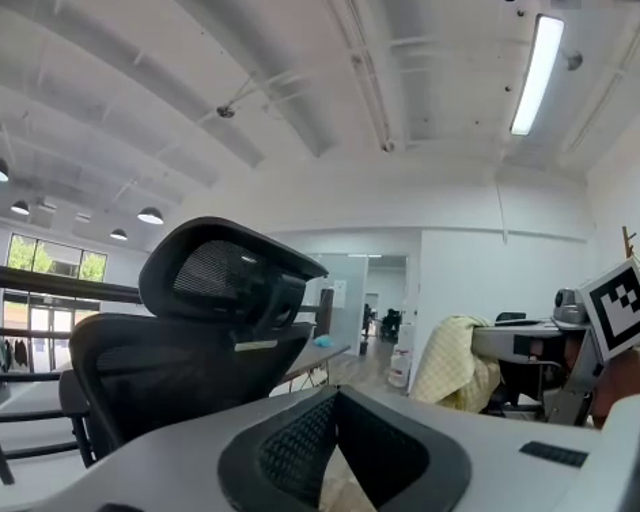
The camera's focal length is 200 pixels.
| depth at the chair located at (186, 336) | 0.25 m |
